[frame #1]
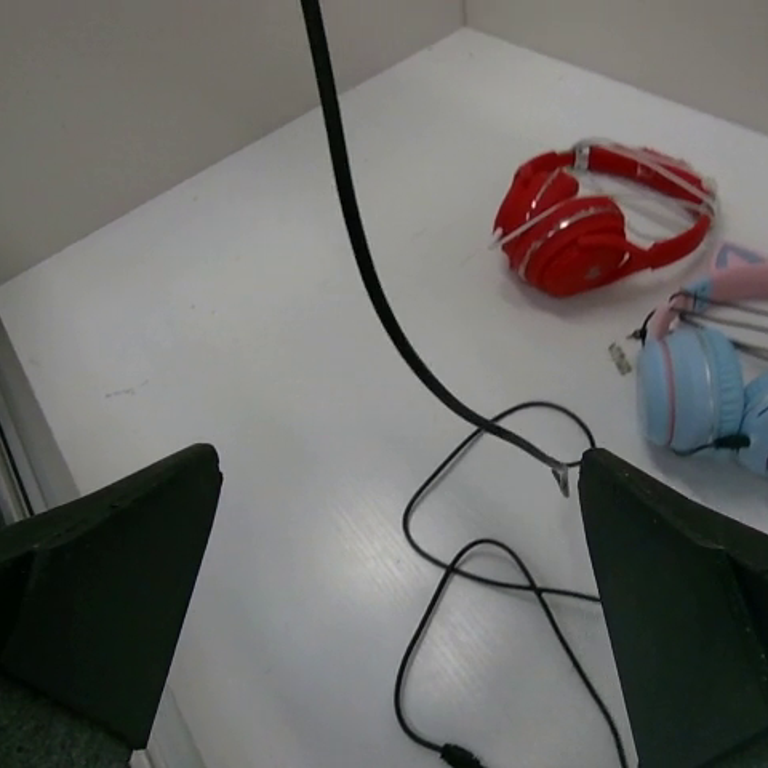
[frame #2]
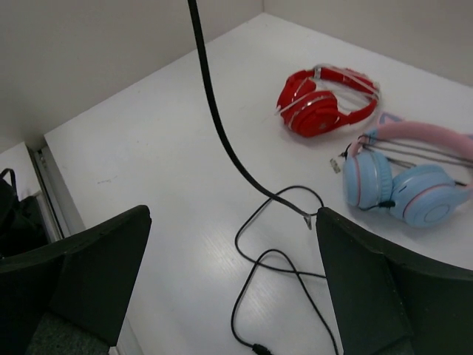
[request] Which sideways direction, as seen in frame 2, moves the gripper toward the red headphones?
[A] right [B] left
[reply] A
